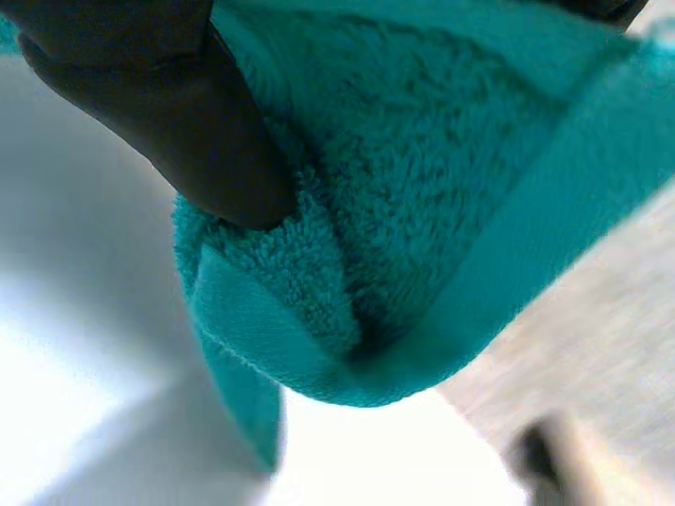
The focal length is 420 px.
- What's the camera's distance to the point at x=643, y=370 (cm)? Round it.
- around 46 cm
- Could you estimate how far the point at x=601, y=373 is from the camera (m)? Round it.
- around 0.47 m
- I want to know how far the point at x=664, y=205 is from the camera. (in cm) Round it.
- around 44 cm
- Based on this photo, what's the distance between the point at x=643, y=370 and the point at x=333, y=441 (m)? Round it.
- around 0.37 m
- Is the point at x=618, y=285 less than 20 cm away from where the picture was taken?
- no
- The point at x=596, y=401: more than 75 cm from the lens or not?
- no
